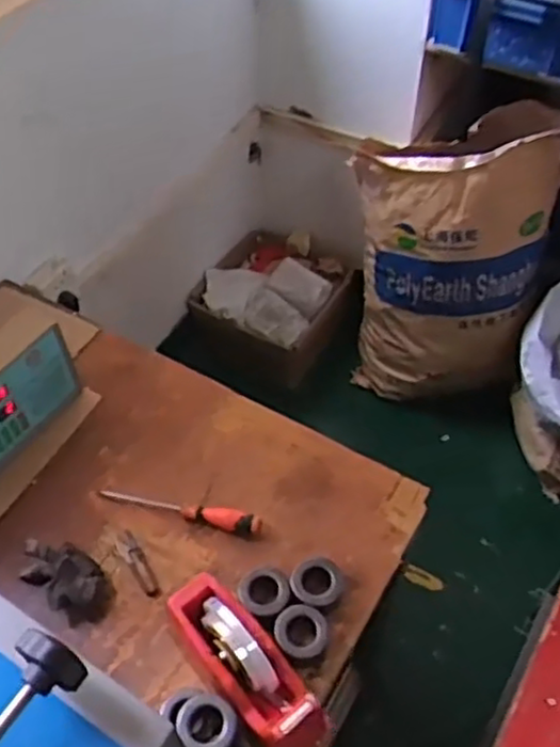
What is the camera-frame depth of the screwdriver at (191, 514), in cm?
98.1
